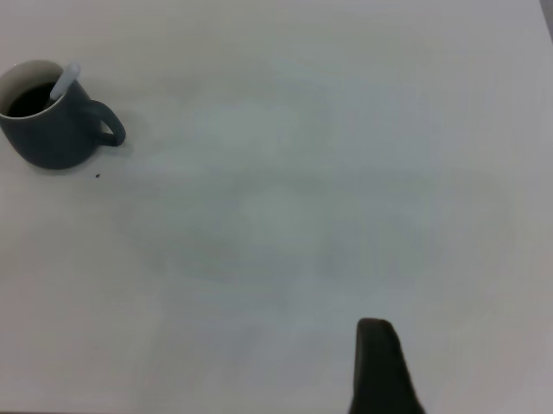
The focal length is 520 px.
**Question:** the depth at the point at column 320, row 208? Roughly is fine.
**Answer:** 19in

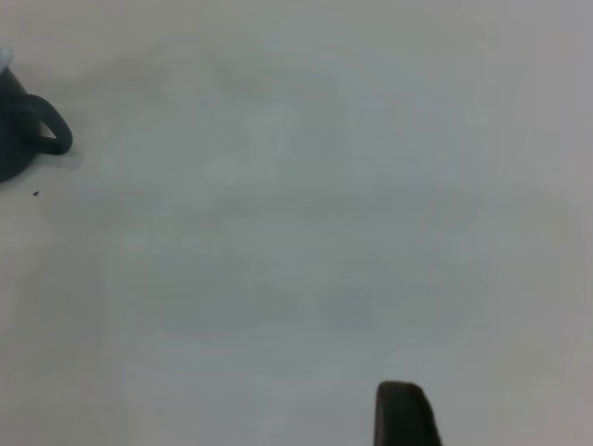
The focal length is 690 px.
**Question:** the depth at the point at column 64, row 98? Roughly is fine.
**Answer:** 22in

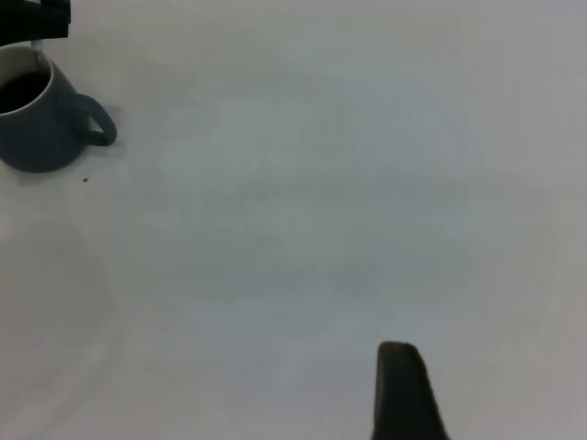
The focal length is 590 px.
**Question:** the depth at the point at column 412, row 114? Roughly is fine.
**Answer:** 21in

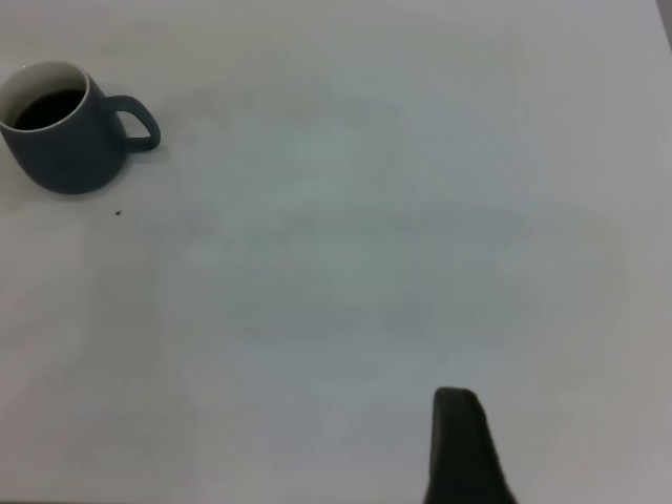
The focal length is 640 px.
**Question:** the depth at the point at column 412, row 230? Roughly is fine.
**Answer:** 19in

